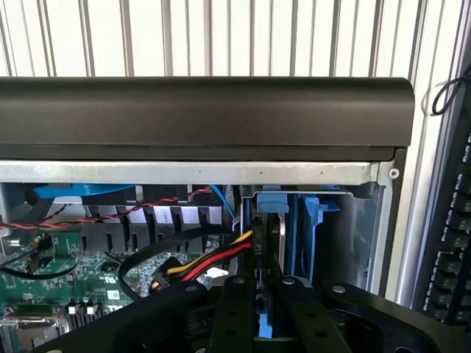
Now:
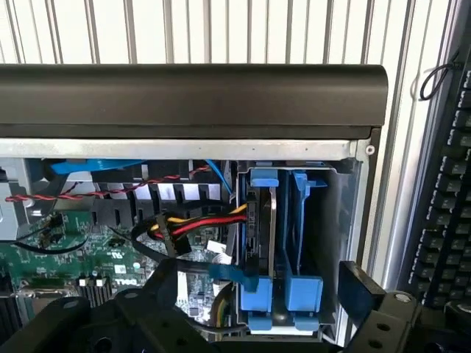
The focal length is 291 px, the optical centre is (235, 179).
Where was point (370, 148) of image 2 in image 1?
[394, 172]
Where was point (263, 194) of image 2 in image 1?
[271, 219]
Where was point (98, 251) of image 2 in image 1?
[89, 276]
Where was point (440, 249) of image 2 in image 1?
[457, 274]
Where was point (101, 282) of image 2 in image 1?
[93, 309]
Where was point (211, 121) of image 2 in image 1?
[213, 141]
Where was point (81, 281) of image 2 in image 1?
[70, 308]
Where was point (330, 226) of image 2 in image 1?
[344, 253]
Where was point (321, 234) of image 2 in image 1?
[332, 262]
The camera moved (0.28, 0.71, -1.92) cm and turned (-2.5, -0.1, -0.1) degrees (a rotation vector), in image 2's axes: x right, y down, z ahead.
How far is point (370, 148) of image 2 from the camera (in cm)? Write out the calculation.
Match in image 1: (394, 172)
Lens distortion: small
Corrected for the turn = (394, 172) rotated by (2.5, 0.1, 0.1) degrees = (395, 160)
Disparity in x = 395 − 370 = 25 px
Pixels from centre = 395 − 235 = 160 px
Depth = (focal length × move right − pixels from centre × move ahead) / disparity = (291 × 0.28 − 160 × (-1.92)) / 25 = (81.48 − (-307.2)) / 25 = 388.68 / 25 = 15.5 cm
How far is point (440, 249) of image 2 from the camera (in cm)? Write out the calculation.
Match in image 1: (457, 274)
Lens distortion: small
Corrected for the turn = (457, 274) rotated by (2.5, 0.1, 0.1) degrees = (455, 261)
Disparity in x = 455 − 440 = 15 px
Pixels from centre = 455 − 235 = 220 px
Depth = (focal length × move right − pixels from centre × move ahead) / disparity = (291 × 0.28 − 220 × (-1.92)) / 15 = (81.48 − (-422.4)) / 15 = 503.88 / 15 = 33.6 cm
